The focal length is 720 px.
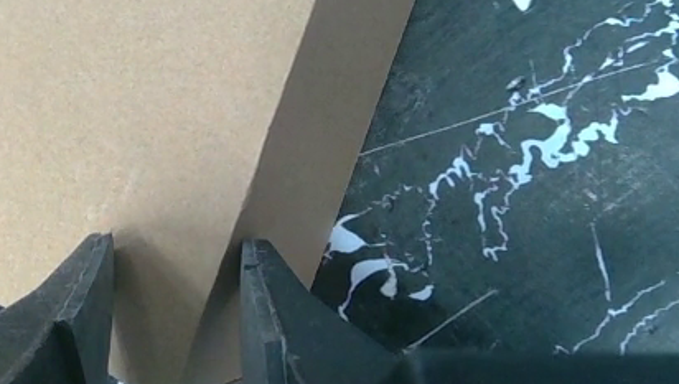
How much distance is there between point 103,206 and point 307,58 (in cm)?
5.3

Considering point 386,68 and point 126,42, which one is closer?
point 126,42

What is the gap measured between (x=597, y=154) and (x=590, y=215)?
14 millimetres

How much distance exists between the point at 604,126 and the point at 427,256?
0.050m

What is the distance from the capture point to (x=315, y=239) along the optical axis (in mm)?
180

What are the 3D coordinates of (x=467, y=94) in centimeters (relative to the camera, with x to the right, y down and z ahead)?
(3.1, -2.4, 18.6)

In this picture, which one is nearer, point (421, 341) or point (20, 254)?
point (20, 254)

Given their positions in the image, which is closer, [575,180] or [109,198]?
[109,198]

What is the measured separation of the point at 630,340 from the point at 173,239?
10.3 centimetres

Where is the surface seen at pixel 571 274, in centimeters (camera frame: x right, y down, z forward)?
(5.2, 1.9, 17.5)

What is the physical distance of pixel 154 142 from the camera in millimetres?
145

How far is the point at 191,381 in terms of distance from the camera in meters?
0.145

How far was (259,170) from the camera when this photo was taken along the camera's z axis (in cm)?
14.0

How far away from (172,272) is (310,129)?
0.043 m

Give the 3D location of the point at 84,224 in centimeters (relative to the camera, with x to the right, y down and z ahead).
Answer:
(-5.5, 0.7, 14.9)

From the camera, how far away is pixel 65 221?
15.0 cm

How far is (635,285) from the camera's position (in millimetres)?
171

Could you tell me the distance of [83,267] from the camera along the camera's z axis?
11.6cm

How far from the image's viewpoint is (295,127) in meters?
0.148

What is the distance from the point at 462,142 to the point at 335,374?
0.382 feet

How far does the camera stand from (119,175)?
147mm
